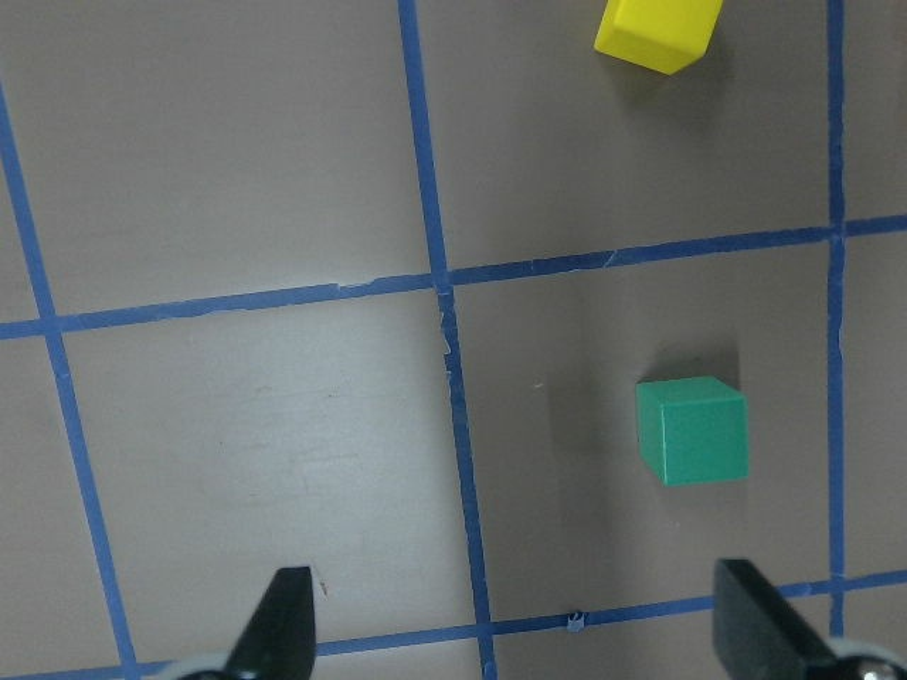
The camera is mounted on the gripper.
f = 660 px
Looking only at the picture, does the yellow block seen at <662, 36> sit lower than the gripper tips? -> No.
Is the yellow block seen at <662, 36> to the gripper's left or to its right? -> Should be right.
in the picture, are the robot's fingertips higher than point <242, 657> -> Yes.
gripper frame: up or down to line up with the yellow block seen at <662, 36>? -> In the tool frame, the vertical direction toward the yellow block seen at <662, 36> is up.
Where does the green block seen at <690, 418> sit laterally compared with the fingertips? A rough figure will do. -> For the green block seen at <690, 418>: 117mm to the right.
